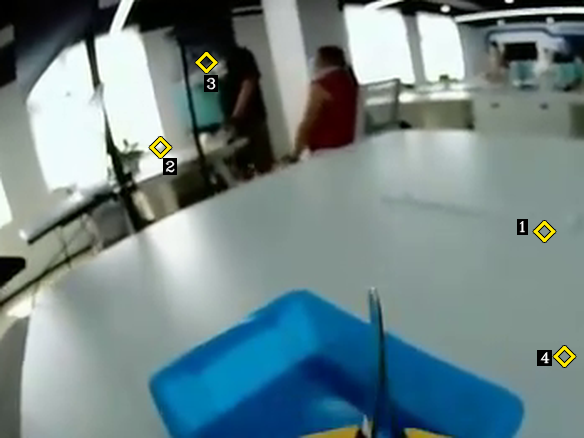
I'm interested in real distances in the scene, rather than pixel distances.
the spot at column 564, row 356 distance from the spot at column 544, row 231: 20 cm
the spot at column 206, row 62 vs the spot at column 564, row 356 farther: The spot at column 206, row 62
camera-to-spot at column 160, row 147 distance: 414 cm
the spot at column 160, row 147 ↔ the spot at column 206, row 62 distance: 251 cm
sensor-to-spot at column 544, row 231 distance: 32 cm
